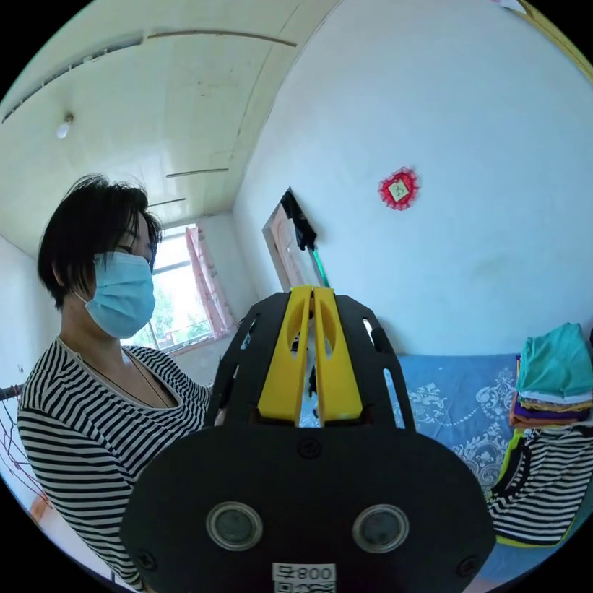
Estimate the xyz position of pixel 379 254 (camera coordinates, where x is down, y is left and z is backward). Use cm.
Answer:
(-32.8, -64.9, -147.9)

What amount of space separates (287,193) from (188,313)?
9.821 ft

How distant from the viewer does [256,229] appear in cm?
327.6

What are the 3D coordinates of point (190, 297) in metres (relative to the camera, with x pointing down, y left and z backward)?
(0.020, 2.154, -3.803)

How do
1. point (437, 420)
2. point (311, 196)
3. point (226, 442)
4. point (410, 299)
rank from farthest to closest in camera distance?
point (311, 196), point (410, 299), point (437, 420), point (226, 442)

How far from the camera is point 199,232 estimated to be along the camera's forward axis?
3.742 m

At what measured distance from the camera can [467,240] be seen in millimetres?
889

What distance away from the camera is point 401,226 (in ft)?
4.067

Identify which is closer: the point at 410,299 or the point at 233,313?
the point at 410,299

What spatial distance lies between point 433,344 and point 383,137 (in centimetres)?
154.0

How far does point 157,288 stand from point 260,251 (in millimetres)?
2259

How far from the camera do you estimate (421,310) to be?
1290 millimetres

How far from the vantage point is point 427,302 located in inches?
48.41

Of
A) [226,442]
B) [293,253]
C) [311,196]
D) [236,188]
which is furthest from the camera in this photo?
[236,188]

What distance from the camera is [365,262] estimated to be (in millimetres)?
1625

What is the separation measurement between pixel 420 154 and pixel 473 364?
53.15 inches

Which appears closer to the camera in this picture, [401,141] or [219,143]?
[401,141]

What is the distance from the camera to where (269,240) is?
3156 mm

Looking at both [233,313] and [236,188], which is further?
[233,313]

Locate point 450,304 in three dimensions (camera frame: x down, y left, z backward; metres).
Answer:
(0.056, -1.005, -1.090)

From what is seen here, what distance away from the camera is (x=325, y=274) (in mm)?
2166

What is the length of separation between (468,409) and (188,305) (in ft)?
14.196

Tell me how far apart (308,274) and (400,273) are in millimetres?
1235
